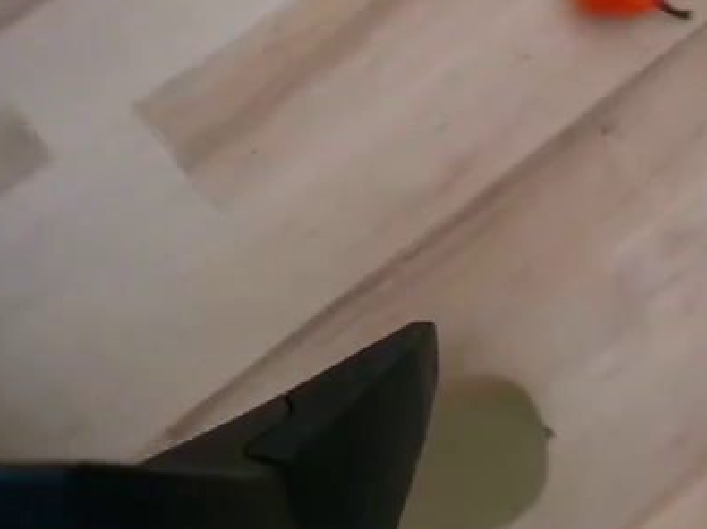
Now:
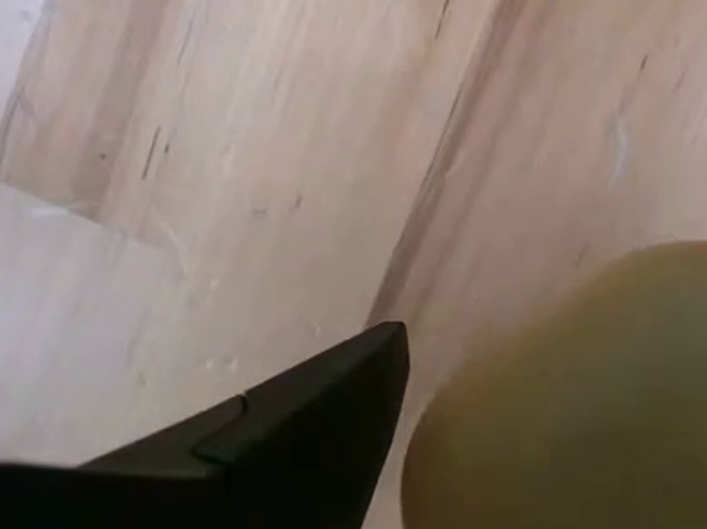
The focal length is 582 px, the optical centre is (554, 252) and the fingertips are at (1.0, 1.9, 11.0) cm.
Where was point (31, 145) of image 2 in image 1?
[172, 106]
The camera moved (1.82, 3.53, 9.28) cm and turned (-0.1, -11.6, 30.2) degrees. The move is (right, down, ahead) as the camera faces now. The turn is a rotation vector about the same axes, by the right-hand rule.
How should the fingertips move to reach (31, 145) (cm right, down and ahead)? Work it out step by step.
Same point in image 1: (172, 106)
Lens distortion: small
Corrected for the turn = (172, 106) rotated by (0.1, 11.6, -30.2) degrees = (300, 282)
Parallax in x = 300 - 31 = 269 px
Pixels from centre = 300 - 554 = -254 px
Depth = (focal length * move right - pixels from centre * move ahead) / parallax = (582 * 1.82 - (-254) * 9.28) / 269 = (1059.24 - (-2357.12)) / 269 = 3416.36 / 269 = 12.7 cm
Right of the camera ≈ -11.6 cm
Down from the camera ≈ -2.4 cm
From the fingertips = (right, down, depth) - fingertips = (-11.6, -2.4, 12.7) - (1.0, 1.9, 11.0) = (-12.6, -4.3, 1.7) cm
Would the fingertips close on that exact spot? no
